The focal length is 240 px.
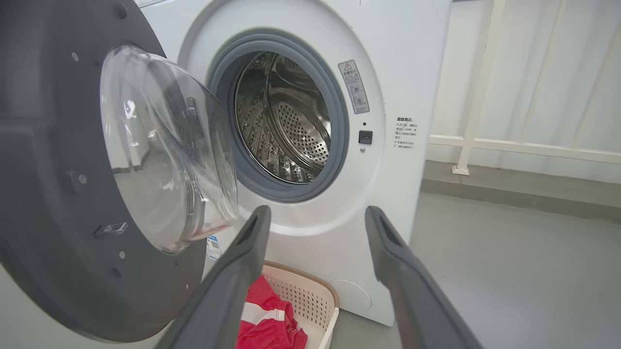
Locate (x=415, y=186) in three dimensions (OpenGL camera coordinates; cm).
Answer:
(16.7, -1.9, -35.9)

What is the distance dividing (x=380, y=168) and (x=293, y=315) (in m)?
0.36

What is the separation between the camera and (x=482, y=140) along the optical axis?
976 millimetres

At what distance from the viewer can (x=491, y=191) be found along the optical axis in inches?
39.96

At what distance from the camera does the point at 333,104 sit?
0.38 metres

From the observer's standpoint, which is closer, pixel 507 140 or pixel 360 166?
pixel 360 166

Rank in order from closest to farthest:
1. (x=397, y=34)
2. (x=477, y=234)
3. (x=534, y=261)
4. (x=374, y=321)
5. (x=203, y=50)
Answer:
1. (x=397, y=34)
2. (x=203, y=50)
3. (x=374, y=321)
4. (x=534, y=261)
5. (x=477, y=234)

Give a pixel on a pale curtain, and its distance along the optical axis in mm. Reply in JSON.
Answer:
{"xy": [504, 97], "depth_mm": 935}

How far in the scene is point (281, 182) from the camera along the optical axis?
51.8 cm

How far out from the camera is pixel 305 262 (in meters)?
0.54

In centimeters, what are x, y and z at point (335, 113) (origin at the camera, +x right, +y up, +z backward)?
(4.7, 9.7, -37.7)

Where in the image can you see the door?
[54, 204]

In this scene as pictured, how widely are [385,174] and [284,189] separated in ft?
0.75

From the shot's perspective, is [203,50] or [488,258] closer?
[203,50]

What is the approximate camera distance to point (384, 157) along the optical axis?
0.36 m

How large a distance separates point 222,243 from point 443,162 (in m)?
1.03

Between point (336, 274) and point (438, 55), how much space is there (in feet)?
1.44

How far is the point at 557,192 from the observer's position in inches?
36.89

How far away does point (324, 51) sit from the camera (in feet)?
1.15
